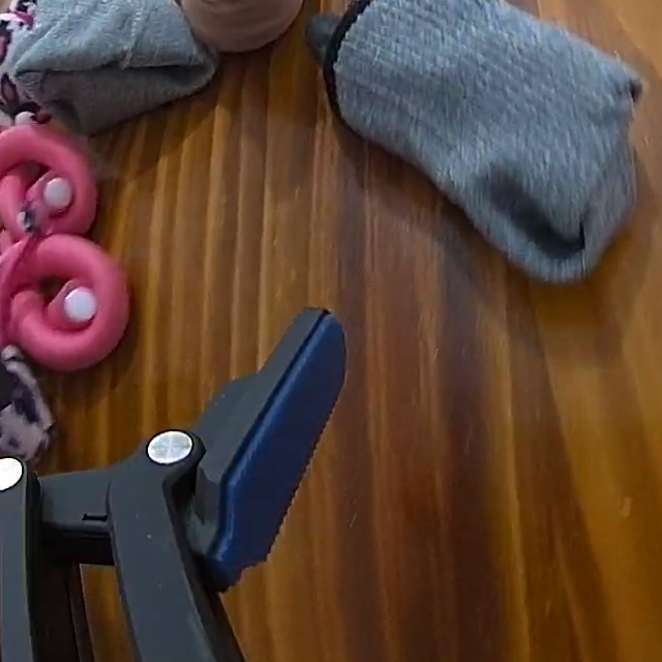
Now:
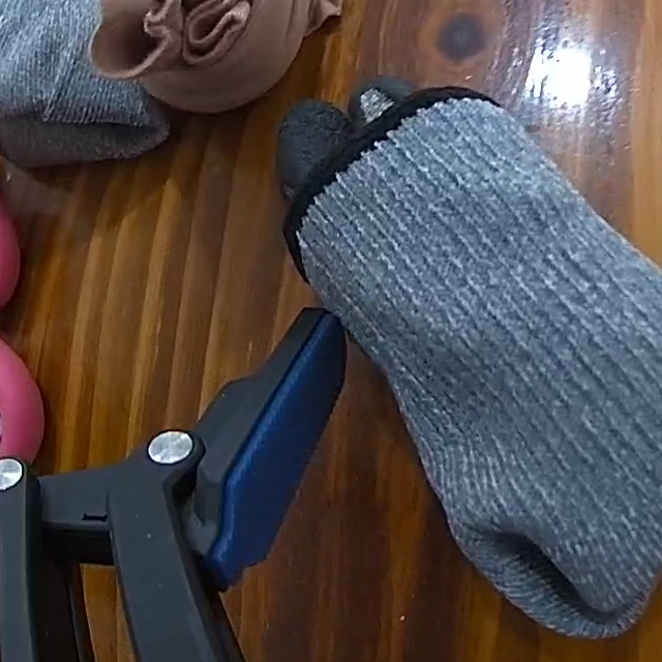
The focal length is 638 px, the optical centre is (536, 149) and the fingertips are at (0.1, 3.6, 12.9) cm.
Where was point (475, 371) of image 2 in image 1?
[458, 85]
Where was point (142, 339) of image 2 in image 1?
[210, 214]
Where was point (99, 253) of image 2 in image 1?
[167, 169]
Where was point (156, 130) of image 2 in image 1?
[207, 68]
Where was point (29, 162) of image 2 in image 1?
[97, 123]
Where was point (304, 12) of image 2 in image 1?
out of view
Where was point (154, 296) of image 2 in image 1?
[217, 183]
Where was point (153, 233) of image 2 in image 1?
[210, 142]
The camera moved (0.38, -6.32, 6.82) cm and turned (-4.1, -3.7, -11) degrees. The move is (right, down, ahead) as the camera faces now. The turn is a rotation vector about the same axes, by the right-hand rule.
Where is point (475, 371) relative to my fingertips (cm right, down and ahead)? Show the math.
Match in image 1: (458, 85)
Lens distortion: small
Corrected for the turn = (458, 85) rotated by (4.1, 3.7, 11) degrees = (517, 29)
Shift in y = 29 - 371 = -342 px
Pixels from centre = 29 - 149 = -120 px
Depth = (focal length * move down - pixels from centre * move ahead) / shift = (638 * (-6.32) - (-120) * 6.82) / (-342) = (-4032.16 - (-818.4)) / (-342) = -3213.76 / (-342) = 9.4 cm
Right of the camera = (x - centre x) * depth / focal length = (475 - 536) * 9.4 / 638 = -0.9 cm
Down from the camera = (y - centre y) * depth / focal length = (371 - 149) * 9.4 / 638 = 3.3 cm
From the fingertips = (right, down, depth) - fingertips = (-0.9, 3.3, 9.4) - (0.1, 3.6, 12.9) = (-1.0, -0.3, -3.5) cm
Between the fingers? maybe
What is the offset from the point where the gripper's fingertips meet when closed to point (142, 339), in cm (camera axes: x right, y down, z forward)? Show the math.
Match in image 1: (210, 214)
Lens distortion: too large to triangulate
Depth ~ 14.0 cm
Right of the camera ~ -10.4 cm
Down from the camera ~ 5.0 cm
From the fingertips = (right, down, depth) - fingertips = (-10.4, 5.0, 14.0) - (0.1, 3.6, 12.9) = (-10.5, 1.4, 1.1) cm
Between the fingers? no
